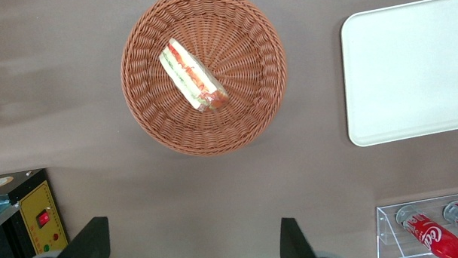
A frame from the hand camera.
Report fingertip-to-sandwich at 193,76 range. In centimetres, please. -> Around 33.8 cm
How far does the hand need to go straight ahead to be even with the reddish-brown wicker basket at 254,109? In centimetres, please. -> Around 41.1 cm
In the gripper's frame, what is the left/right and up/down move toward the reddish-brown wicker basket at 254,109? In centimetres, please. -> 8.2 cm right; 2.1 cm up
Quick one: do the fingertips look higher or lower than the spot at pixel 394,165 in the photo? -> Lower
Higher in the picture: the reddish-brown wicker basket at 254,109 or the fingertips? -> The reddish-brown wicker basket at 254,109
